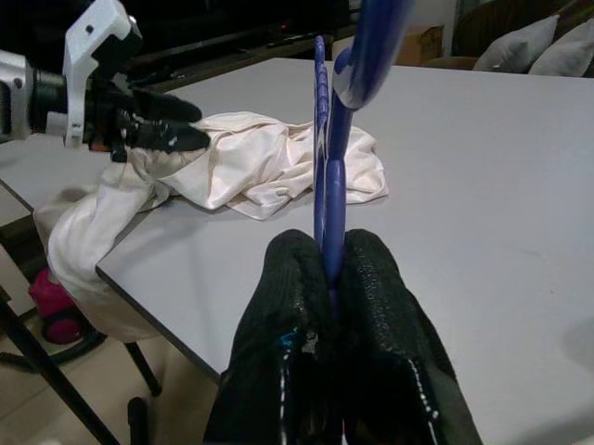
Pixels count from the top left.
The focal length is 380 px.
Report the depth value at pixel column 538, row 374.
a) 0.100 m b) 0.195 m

b

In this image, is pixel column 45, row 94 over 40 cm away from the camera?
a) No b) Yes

a

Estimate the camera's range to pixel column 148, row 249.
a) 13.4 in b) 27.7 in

a

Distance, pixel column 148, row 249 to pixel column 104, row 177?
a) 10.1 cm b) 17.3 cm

a

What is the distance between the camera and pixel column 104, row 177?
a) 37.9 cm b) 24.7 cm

a

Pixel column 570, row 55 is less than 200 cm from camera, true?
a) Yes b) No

a

